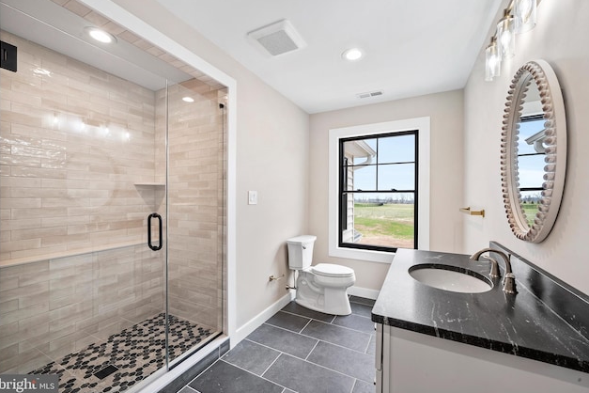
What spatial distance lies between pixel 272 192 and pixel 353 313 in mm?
1517

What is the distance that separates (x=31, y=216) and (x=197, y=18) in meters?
1.80

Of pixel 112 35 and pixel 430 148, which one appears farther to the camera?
pixel 430 148

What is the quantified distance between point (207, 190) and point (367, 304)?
7.07 ft

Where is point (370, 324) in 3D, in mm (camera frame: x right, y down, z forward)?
(722, 1217, 2363)

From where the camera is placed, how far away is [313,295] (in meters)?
2.76

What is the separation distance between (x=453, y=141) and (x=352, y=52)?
147cm

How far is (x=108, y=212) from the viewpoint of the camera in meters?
2.17

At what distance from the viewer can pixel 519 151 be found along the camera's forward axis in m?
1.15

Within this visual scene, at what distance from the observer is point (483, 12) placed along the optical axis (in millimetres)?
1521

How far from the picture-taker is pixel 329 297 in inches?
103

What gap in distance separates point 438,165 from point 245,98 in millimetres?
2107

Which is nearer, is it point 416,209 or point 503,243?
point 503,243

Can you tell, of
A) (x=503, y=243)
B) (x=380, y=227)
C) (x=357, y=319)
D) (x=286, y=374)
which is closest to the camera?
(x=503, y=243)

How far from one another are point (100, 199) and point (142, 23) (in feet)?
4.83

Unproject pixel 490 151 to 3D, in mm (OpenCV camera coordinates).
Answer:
(1284, -291, 1626)

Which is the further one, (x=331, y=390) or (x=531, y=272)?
(x=331, y=390)

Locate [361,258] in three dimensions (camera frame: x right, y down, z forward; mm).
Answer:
(818, 756, 3048)

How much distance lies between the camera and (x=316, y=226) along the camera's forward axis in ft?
10.9

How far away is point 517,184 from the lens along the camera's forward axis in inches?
45.6

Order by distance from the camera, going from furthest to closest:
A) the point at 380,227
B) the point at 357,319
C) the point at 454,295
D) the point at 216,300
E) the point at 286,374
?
the point at 380,227 > the point at 357,319 > the point at 216,300 > the point at 286,374 > the point at 454,295

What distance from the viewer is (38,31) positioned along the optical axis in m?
1.44

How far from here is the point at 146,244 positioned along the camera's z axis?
2.33 m
